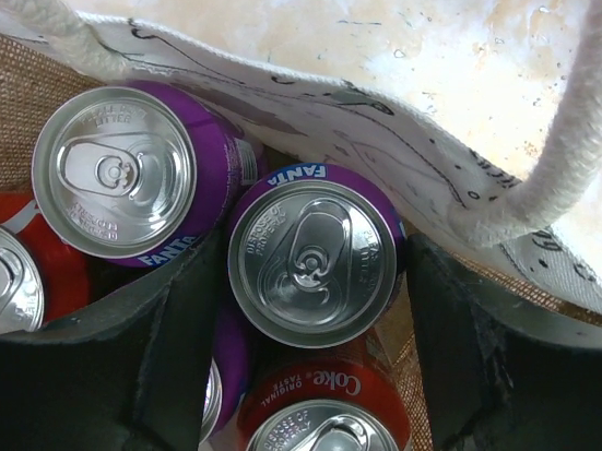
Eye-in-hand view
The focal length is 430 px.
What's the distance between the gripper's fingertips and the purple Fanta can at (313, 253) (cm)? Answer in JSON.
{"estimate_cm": 2.0}
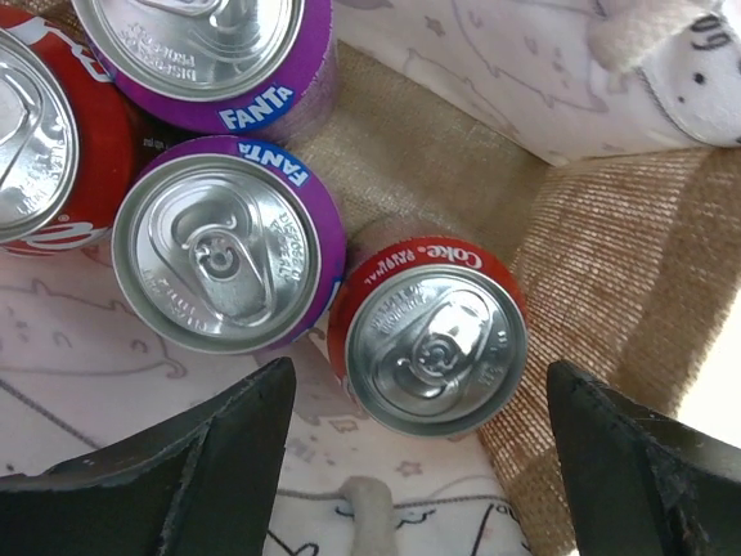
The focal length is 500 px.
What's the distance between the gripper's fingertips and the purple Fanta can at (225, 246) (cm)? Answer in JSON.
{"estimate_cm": 6.5}
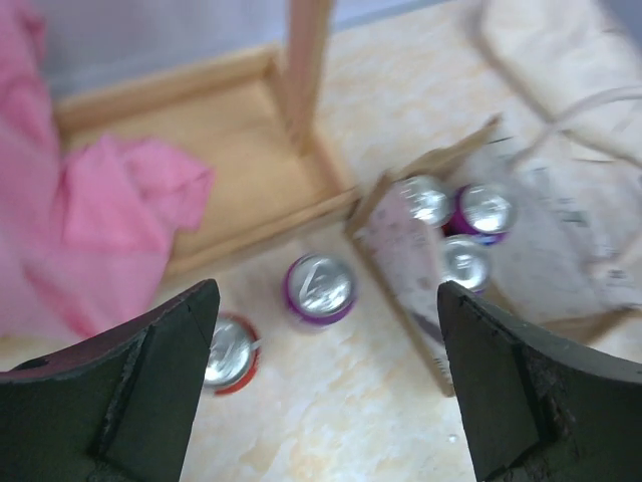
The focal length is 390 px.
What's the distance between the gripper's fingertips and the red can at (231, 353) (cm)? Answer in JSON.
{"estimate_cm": 18.6}
